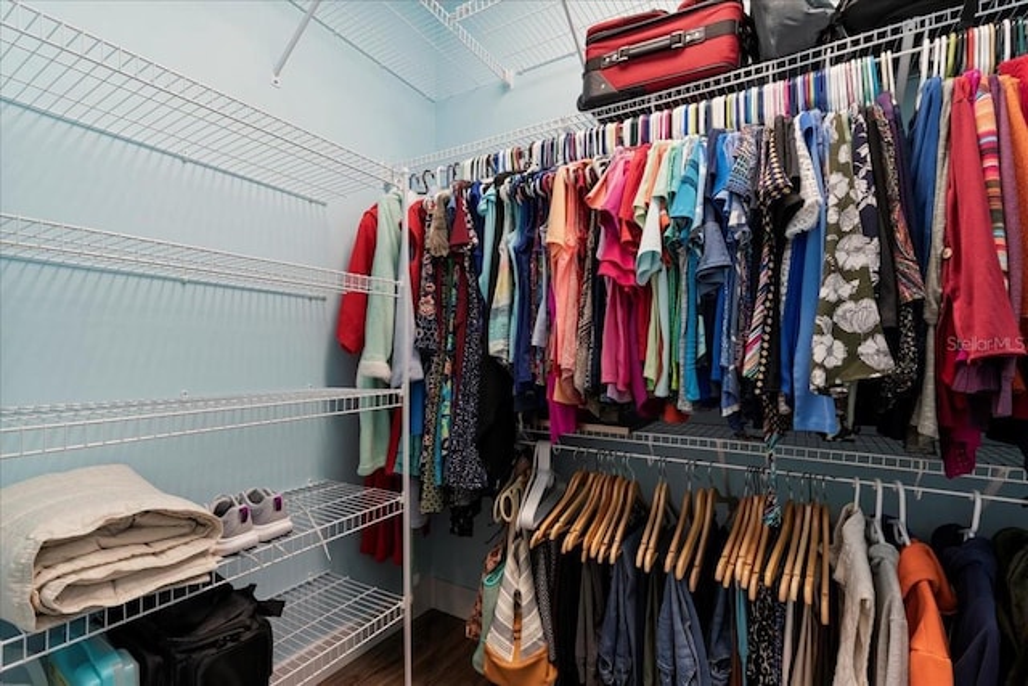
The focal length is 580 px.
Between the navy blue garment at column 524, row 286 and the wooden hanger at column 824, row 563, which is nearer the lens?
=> The wooden hanger is nearer the lens.
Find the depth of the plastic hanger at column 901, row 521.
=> Depth: 1.49 m.
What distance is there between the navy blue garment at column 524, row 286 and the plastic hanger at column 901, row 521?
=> 1.20 m
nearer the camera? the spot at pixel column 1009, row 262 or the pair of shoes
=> Pretty sure it's the spot at pixel column 1009, row 262.
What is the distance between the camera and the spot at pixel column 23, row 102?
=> About 1.42 m from the camera.
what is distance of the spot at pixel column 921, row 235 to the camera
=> The spot at pixel column 921, row 235 sits about 1.27 m away.
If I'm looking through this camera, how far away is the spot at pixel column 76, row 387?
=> It's 1.49 m away.
